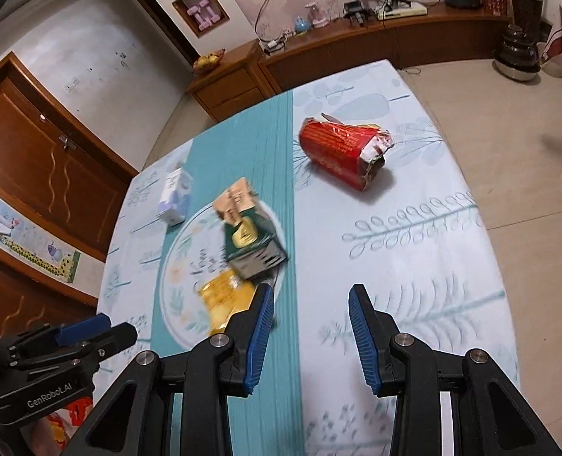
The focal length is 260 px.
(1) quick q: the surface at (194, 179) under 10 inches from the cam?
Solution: No.
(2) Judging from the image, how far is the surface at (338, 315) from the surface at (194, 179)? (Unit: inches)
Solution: My estimate is 13.6 inches.
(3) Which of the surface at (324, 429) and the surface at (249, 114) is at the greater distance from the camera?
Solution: The surface at (249, 114), it's more distant.
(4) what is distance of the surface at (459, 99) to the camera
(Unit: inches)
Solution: I'd say 39.5 inches.
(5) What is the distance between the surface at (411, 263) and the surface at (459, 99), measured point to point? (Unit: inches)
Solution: Close to 54.4 inches.
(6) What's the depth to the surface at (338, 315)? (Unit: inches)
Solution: I'd say 8.3 inches.
